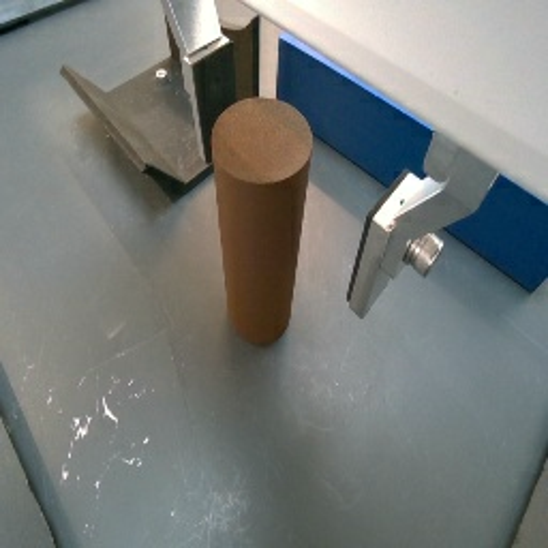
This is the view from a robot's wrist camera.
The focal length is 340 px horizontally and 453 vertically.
**Question:** how far the spot at pixel (320, 457) from the spot at pixel (206, 142)
I need it in m.
**Answer:** ~0.131 metres.

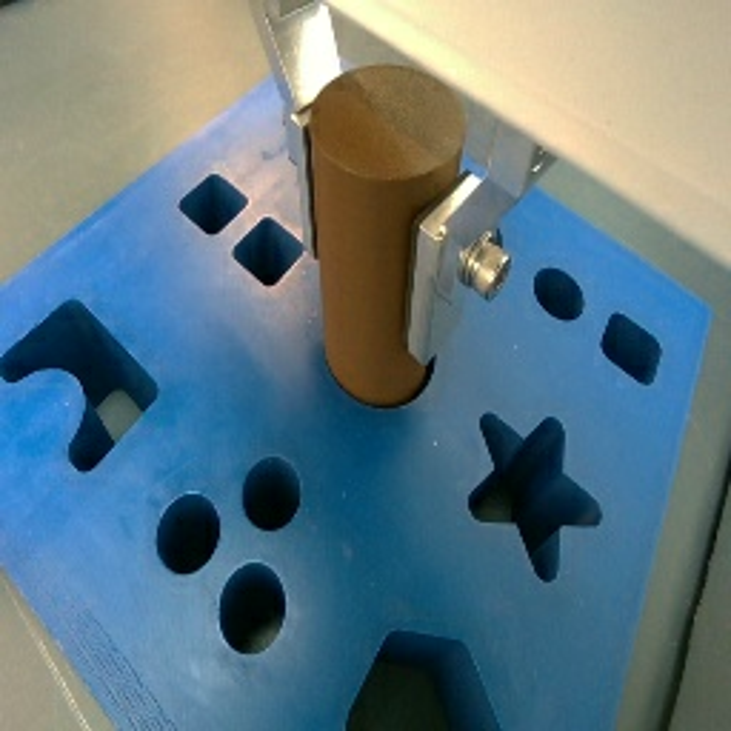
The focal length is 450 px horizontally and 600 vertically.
**Question:** how far the spot at pixel (169, 472) from the spot at pixel (392, 326)
I need it in m.
**Answer:** ~0.078 metres.

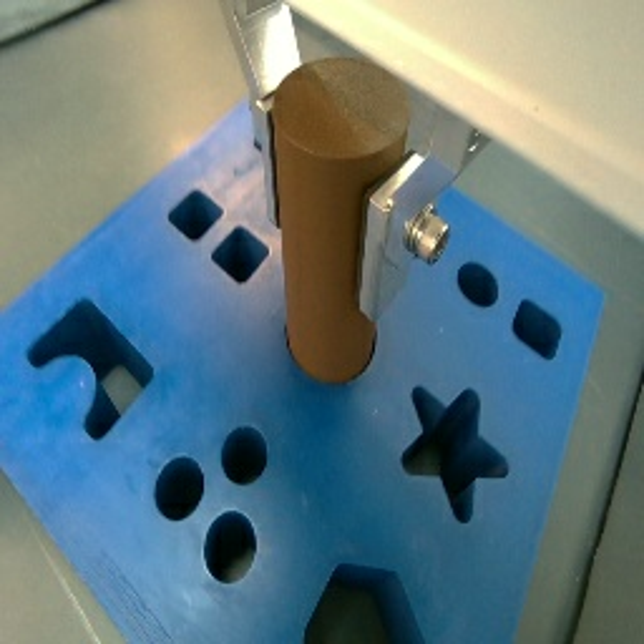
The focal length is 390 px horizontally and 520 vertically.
**Question:** how far the spot at pixel (632, 486) from the spot at pixel (114, 232)
I need it in m.
**Answer:** ~0.293 metres.

